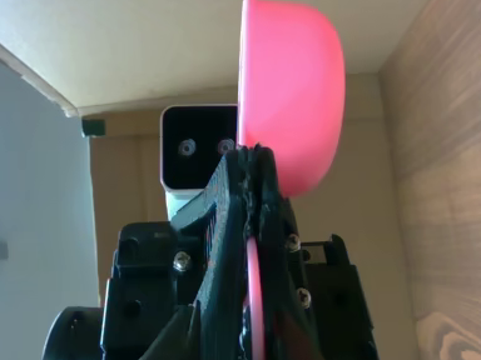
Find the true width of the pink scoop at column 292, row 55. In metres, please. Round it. About 0.03 meters, judging by the image.
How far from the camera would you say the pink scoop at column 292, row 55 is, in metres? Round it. Maybe 0.12 meters.
